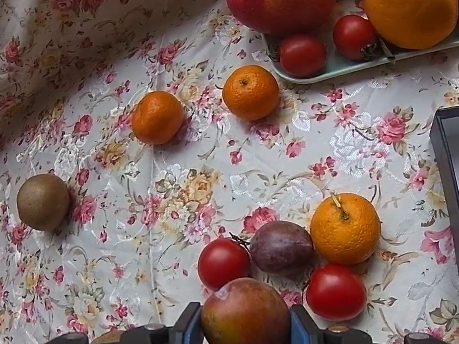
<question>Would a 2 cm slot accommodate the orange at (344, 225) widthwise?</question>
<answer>no</answer>
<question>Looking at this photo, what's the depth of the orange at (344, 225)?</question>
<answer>20.3 cm</answer>
